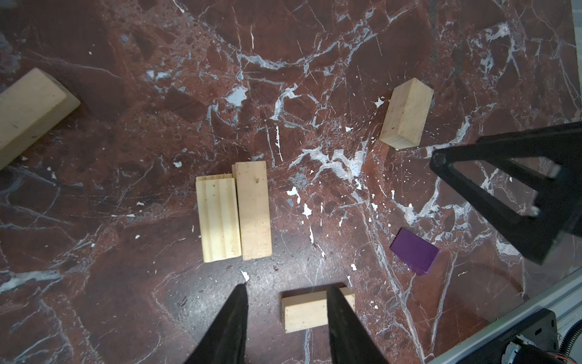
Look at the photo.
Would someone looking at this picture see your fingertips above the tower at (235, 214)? No.
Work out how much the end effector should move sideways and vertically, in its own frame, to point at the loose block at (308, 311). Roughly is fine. The gripper should go 2 centimetres to the right and 11 centimetres down.
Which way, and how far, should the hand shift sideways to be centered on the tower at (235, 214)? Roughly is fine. Estimate: 4 centimetres to the left.
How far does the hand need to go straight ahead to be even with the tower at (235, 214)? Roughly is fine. Something like 8 centimetres.
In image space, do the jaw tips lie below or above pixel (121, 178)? In the frame, the jaw tips are below pixel (121, 178).
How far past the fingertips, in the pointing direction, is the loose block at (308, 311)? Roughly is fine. I'd say 6 centimetres.
